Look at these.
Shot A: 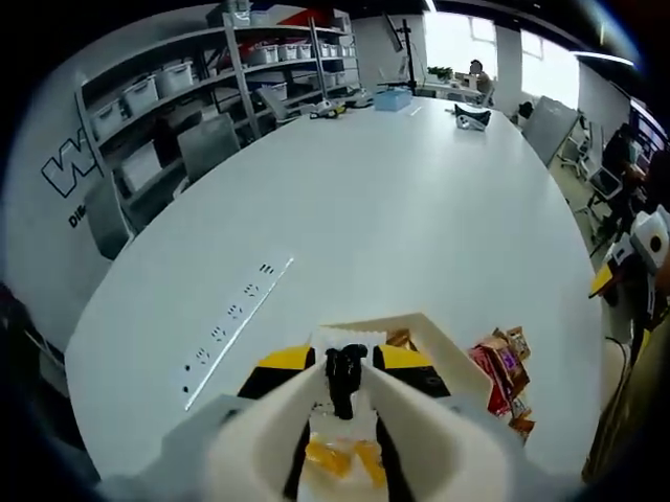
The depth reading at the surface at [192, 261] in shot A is 14.6in.
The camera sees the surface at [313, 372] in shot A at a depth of 3.5in.
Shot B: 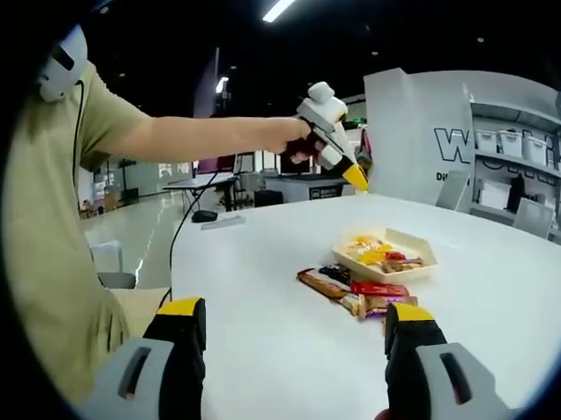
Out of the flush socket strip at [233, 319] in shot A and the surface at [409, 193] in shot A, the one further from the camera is the surface at [409, 193] in shot A.
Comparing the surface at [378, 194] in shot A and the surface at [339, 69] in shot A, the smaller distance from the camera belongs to the surface at [378, 194] in shot A.
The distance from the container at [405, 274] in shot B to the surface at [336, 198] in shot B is 31.6in.
